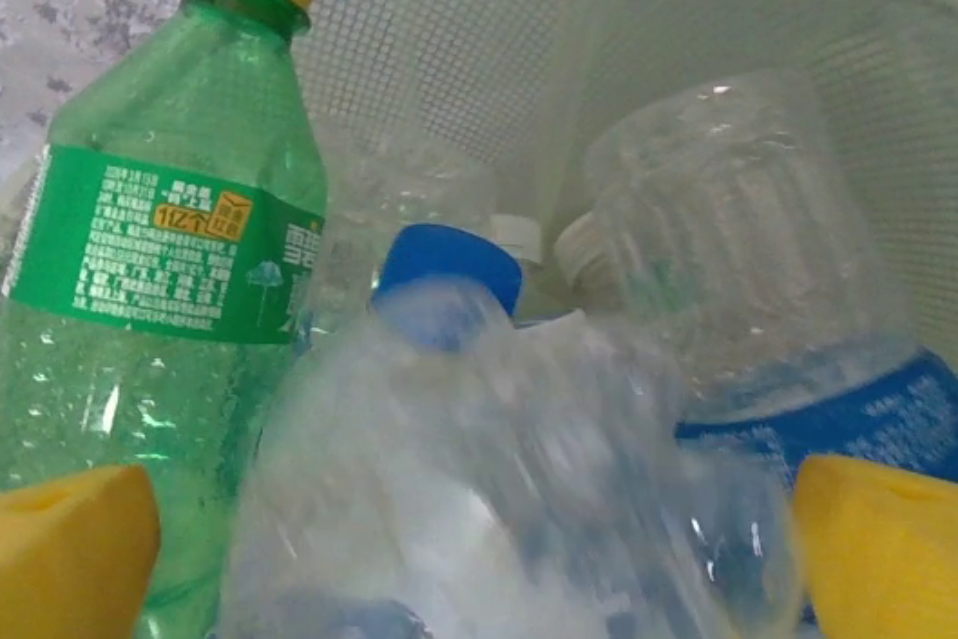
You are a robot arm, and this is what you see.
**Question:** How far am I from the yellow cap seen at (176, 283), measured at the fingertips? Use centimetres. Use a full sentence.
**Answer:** The gap from the gripper tips to the yellow cap seen at (176, 283) is around 7.3 cm.

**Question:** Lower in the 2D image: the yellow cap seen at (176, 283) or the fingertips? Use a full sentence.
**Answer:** In the 2D image, the fingertips appear lower than the yellow cap seen at (176, 283).

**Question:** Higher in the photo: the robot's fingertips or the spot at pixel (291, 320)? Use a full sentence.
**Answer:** In the photo, the spot at pixel (291, 320) appears higher than the robot's fingertips.

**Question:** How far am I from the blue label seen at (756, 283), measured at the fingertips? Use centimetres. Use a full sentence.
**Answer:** The gap from the gripper tips to the blue label seen at (756, 283) is around 10.0 cm.

